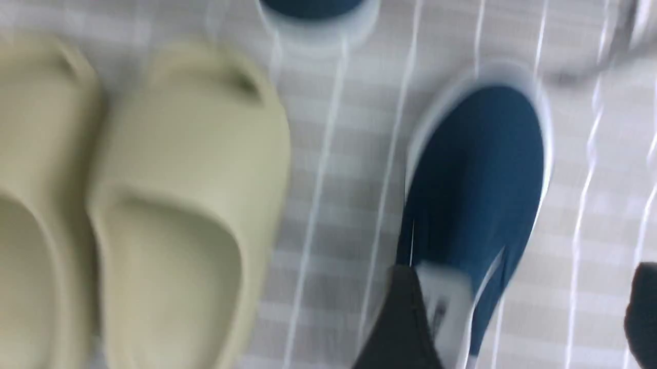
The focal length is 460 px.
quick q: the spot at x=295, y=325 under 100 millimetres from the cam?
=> no
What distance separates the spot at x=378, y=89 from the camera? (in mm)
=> 347
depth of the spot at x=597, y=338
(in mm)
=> 341
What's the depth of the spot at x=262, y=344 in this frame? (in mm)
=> 333
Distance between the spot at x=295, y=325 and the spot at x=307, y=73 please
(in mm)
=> 185
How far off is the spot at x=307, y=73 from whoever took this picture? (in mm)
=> 345
